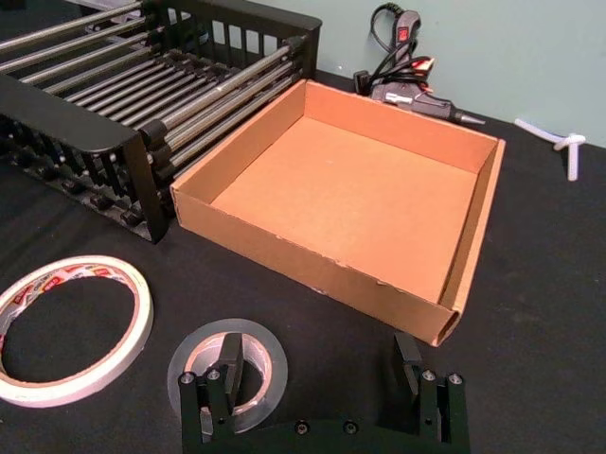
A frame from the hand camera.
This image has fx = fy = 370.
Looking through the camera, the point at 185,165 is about 11.1 inches away.
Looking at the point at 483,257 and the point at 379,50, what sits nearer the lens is the point at 483,257.
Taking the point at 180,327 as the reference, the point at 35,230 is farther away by 1.8 inches.
